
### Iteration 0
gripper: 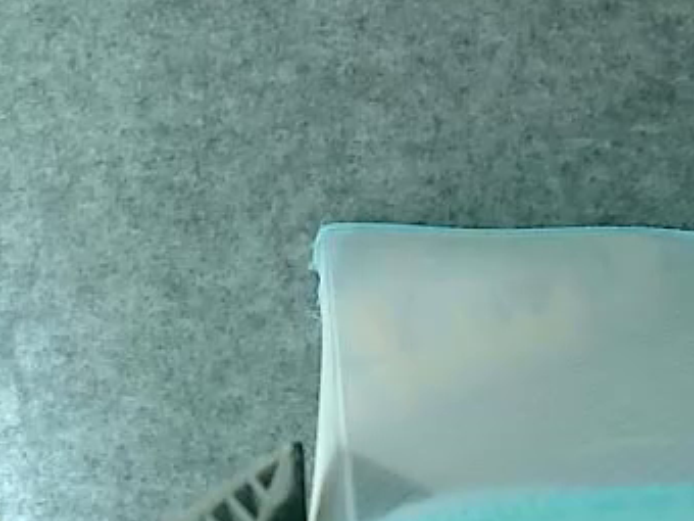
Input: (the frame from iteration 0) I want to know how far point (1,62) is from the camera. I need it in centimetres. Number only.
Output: 29.6
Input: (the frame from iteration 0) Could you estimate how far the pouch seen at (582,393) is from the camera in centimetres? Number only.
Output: 23.0

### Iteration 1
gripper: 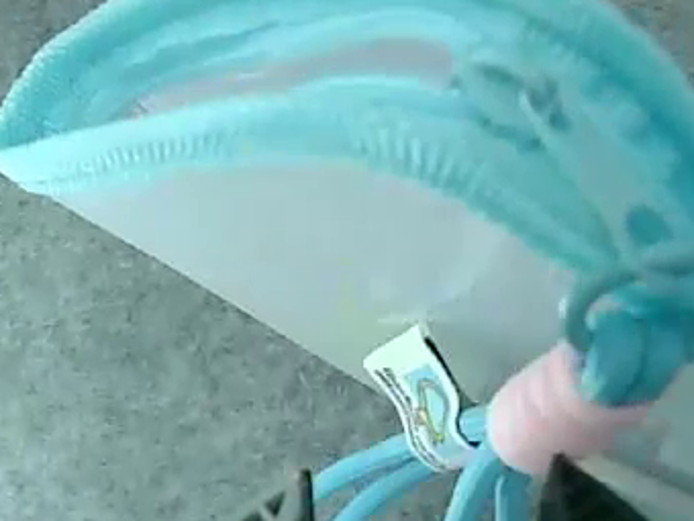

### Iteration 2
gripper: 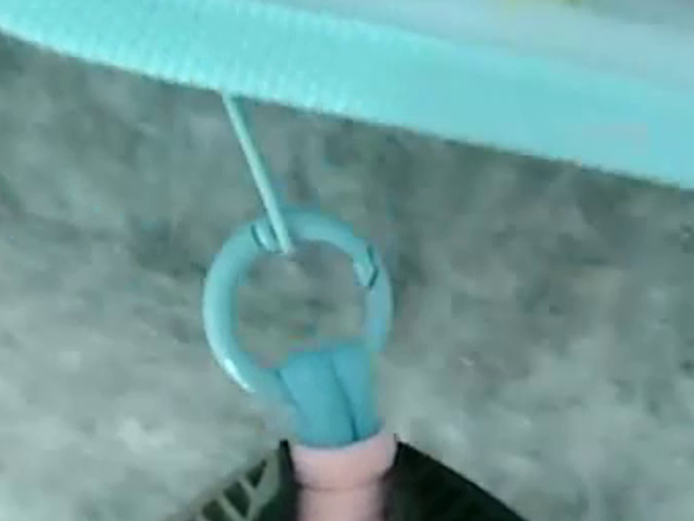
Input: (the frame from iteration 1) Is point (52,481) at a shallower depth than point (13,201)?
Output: Yes
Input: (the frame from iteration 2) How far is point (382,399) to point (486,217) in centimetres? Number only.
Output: 3.4
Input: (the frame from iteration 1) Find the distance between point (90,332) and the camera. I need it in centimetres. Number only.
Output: 32.6
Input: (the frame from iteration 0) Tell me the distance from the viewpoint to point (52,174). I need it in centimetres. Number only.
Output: 28.8
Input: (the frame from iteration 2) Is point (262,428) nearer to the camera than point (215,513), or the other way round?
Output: point (215,513)
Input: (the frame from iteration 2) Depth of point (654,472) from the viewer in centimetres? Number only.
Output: 15.4
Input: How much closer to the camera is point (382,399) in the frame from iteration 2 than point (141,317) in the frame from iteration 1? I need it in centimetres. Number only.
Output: 18.2
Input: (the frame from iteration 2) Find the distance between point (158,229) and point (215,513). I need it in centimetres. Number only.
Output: 4.0
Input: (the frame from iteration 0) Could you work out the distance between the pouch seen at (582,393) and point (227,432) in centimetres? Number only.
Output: 10.4
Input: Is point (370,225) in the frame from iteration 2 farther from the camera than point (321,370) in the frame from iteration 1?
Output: No
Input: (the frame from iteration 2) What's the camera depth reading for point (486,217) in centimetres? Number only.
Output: 13.2
